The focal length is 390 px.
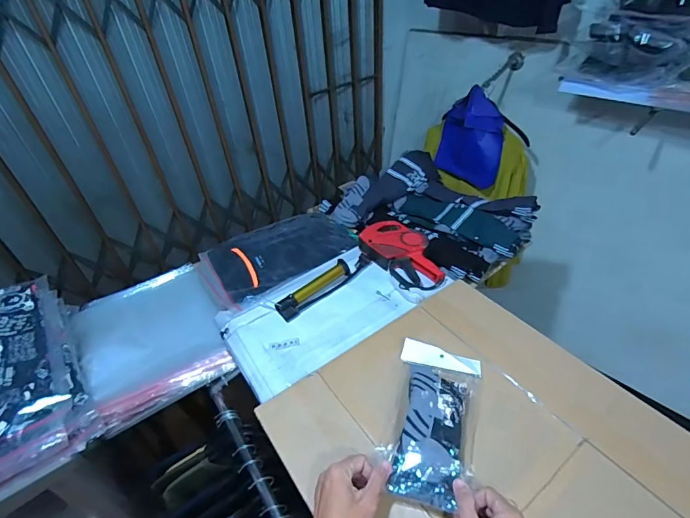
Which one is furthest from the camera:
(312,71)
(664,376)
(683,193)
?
(312,71)

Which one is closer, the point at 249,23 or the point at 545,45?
the point at 545,45

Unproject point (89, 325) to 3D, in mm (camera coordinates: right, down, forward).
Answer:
(-617, 160, 939)

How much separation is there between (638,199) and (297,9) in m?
1.549

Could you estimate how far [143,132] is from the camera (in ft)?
5.540

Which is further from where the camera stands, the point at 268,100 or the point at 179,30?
the point at 268,100

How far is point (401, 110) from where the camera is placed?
202.2 centimetres

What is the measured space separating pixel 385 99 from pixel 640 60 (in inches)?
47.83

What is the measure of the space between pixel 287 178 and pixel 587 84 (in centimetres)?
137.8

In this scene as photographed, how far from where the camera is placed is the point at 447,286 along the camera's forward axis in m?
0.842

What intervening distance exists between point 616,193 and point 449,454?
1.333m

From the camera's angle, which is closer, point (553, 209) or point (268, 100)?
point (553, 209)

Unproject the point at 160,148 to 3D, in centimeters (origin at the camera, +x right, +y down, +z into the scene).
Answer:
(-81.8, -49.1, 172.4)

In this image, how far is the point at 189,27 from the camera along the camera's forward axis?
60.03 inches

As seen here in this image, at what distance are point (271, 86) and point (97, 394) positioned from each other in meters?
1.456

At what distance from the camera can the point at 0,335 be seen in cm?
66.2

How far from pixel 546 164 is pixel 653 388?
0.980 metres

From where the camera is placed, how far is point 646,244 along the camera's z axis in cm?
144.6

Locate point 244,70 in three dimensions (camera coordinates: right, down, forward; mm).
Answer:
(-441, -823, 1698)

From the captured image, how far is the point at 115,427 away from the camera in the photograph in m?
0.766

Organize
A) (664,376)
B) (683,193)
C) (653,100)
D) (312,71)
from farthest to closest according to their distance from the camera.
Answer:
1. (312,71)
2. (664,376)
3. (683,193)
4. (653,100)

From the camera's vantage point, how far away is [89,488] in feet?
2.307

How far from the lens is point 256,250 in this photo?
1030mm
